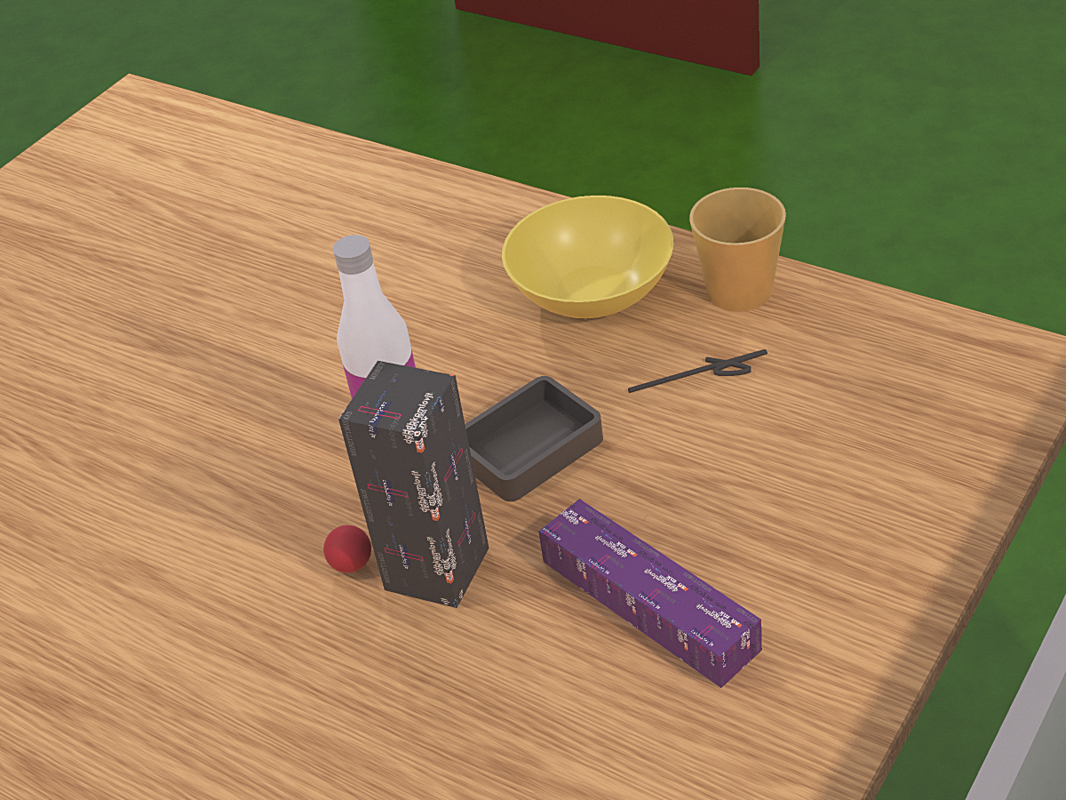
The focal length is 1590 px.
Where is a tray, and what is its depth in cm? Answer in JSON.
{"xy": [531, 437], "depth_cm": 142.4}
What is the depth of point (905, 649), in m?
1.214
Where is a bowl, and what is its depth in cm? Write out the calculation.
Position in the image: (588, 254)
Edges: (502, 256), (670, 256)
Apparent span = 670 - 502 = 168 px
Physical span ~ 16.3 cm
Depth = focal length * physical span / apparent span = 1590 * 16.3 / 168 = 154.3 cm
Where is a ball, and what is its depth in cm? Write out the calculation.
Position in the image: (347, 548)
Edges: (323, 549), (370, 549)
Apparent span = 370 - 323 = 47 px
Physical span ~ 3.9 cm
Depth = focal length * physical span / apparent span = 1590 * 3.9 / 47 = 131.9 cm
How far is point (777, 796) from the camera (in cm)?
113.4
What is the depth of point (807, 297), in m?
1.527
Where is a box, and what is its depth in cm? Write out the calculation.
Position in the image: (416, 481)
Edges: (358, 495), (474, 473)
Apparent span = sqrt((474 - 358)**2 + (495 - 473)**2) = 118 px
Physical span ~ 9.4 cm
Depth = focal length * physical span / apparent span = 1590 * 9.4 / 118 = 126.7 cm
